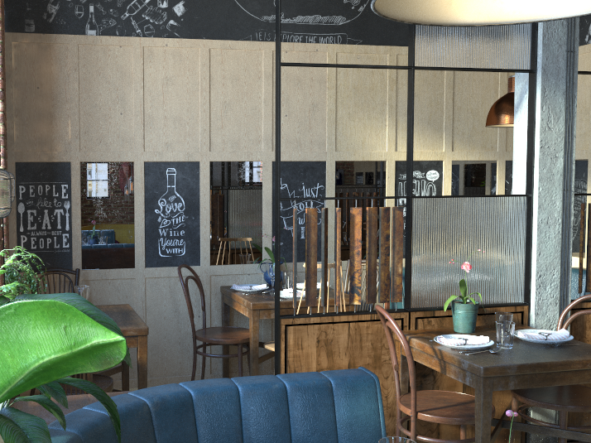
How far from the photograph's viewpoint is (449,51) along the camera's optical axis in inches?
156

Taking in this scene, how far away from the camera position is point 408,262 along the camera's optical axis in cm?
394

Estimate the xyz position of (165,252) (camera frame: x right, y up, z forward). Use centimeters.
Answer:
(-94, -23, 523)

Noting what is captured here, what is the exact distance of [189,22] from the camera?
5213mm

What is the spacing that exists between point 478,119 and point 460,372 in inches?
125

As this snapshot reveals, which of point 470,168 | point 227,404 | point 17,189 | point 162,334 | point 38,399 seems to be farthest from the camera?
point 470,168

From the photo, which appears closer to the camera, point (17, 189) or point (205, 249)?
point (17, 189)

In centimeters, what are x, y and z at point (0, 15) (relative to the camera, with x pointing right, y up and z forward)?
(-169, 119, 400)

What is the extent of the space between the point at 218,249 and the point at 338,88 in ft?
5.02

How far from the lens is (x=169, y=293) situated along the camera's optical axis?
17.3 ft

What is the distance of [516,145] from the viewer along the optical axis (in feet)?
14.1

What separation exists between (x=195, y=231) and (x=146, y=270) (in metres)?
0.46

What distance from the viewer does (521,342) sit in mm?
3719

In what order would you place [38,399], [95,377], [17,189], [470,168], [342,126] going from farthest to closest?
[470,168] > [342,126] > [17,189] > [95,377] > [38,399]

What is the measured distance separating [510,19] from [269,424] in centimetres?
150

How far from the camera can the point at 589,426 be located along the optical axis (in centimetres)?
369

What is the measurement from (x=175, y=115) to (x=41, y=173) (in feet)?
3.40

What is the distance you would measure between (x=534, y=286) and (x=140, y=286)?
8.51ft

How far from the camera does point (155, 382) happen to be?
525 centimetres

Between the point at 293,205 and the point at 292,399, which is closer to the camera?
the point at 292,399

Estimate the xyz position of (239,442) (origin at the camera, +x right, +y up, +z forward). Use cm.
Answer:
(-19, -74, 245)

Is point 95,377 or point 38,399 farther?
point 95,377

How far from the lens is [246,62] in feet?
17.6
